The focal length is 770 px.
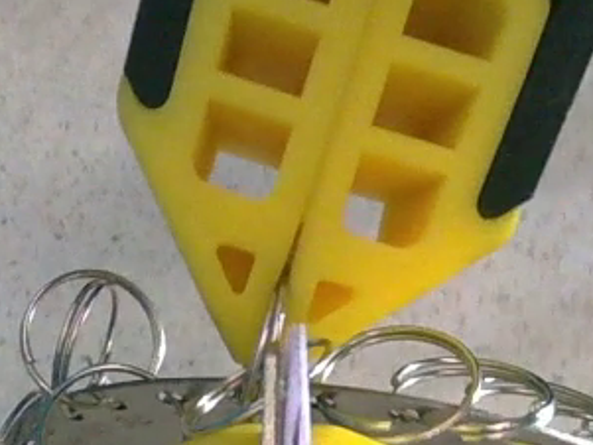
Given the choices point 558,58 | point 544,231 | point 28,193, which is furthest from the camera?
point 28,193

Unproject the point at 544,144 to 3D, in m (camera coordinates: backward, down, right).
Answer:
(-0.088, -0.009, 0.028)

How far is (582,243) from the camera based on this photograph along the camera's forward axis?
0.338 meters

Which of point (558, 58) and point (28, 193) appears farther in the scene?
point (28, 193)

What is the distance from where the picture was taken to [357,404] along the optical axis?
12.9cm

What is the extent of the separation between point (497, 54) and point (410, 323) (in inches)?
9.75

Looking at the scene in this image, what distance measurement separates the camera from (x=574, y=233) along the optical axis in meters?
0.342

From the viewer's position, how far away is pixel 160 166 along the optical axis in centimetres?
9.0

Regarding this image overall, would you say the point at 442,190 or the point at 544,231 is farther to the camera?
the point at 544,231

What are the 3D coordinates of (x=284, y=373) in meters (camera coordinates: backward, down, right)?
(-0.077, 0.015, -0.001)

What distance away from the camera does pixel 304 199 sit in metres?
0.091

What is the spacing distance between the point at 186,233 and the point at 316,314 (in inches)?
0.75

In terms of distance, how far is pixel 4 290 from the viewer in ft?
1.213

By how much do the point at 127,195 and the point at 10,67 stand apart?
0.163 m

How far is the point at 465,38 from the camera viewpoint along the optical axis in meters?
0.092

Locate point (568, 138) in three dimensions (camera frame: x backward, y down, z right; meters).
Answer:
(-0.379, -0.041, 0.134)

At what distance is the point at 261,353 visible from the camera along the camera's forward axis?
96 mm

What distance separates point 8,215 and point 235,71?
0.342 metres

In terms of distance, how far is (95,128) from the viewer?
44.0 cm

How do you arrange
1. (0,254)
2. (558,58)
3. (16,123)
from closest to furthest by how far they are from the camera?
(558,58) < (0,254) < (16,123)

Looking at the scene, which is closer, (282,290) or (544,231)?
(282,290)

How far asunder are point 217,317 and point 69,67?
1.399 feet

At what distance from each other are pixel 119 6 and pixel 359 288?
477mm
